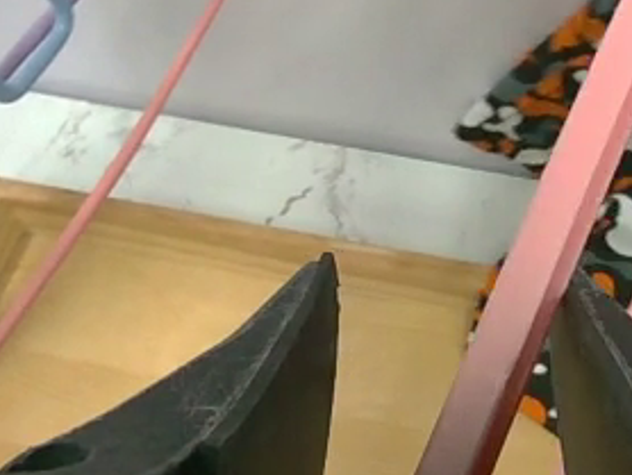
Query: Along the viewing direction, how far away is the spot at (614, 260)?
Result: 54.5 cm
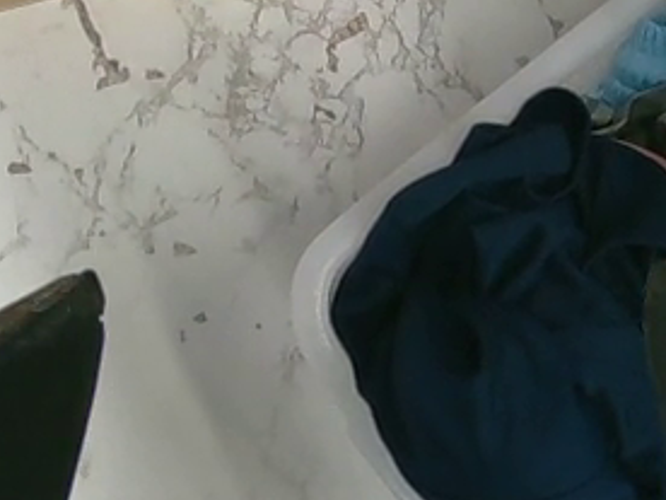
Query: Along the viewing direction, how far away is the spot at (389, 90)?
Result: 49.7 cm
